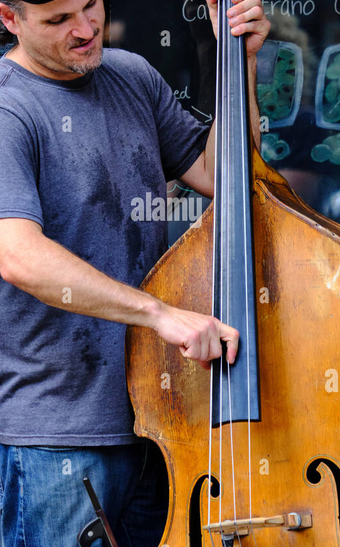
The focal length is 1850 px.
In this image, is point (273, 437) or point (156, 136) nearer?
point (273, 437)

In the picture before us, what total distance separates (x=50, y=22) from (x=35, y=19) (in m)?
0.03

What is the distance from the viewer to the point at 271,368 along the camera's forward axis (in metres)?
3.60

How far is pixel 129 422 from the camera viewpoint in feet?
13.7

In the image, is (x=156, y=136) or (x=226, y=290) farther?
(x=156, y=136)

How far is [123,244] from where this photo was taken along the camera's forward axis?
4.21 m

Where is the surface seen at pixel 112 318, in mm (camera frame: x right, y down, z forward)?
(-116, 90, 3717)

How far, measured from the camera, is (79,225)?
4116 mm

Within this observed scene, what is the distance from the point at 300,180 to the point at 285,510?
2.48 metres

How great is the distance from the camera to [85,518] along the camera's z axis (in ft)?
13.5

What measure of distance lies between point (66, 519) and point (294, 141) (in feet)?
6.73

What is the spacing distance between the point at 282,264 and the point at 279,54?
2245 millimetres

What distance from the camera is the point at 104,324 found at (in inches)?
164

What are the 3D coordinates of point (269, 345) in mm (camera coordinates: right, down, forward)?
(195, 140, 3617)

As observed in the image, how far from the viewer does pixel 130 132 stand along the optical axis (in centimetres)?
434

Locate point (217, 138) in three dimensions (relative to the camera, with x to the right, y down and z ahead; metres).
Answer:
(0.10, -0.28, 3.79)

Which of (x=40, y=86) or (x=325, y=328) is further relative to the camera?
(x=40, y=86)

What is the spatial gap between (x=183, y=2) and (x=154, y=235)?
1555 mm

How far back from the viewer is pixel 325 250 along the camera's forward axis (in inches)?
139

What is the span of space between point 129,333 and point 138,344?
0.10 ft

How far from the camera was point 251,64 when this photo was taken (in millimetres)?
4020
